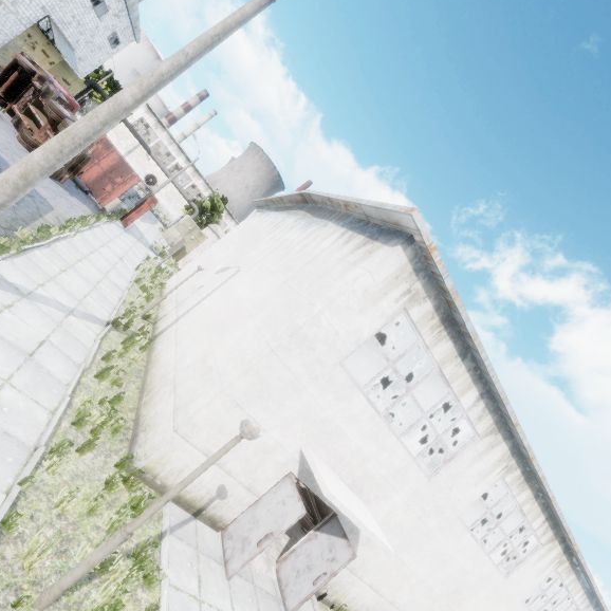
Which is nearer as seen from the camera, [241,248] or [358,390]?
[358,390]

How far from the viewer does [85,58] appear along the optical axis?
1204 inches

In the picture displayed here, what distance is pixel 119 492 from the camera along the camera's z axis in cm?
644

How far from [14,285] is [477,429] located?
13243 millimetres

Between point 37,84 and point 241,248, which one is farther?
point 37,84

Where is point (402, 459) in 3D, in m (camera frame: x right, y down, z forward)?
(2.75, 4.38, 9.71)

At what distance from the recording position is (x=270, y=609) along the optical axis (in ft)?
26.1

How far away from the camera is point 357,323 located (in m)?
7.84

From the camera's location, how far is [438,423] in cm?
2202

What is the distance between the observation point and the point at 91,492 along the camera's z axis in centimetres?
565

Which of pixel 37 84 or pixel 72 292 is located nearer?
pixel 72 292

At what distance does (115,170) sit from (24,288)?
58.3ft

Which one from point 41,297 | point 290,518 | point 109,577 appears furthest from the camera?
point 41,297

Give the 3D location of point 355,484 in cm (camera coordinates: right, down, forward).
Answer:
(138, 495, 938)

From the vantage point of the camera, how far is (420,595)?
12148mm

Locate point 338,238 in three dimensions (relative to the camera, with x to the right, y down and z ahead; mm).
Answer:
(975, -1988, 10009)

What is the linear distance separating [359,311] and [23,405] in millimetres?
6736

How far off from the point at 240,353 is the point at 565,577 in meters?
19.2

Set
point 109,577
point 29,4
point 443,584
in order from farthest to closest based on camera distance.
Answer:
1. point 29,4
2. point 443,584
3. point 109,577

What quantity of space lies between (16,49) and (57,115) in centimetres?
1301

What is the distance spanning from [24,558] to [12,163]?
15.7 meters

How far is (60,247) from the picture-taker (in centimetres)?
1201

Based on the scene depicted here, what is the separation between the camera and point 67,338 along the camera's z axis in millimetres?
8447
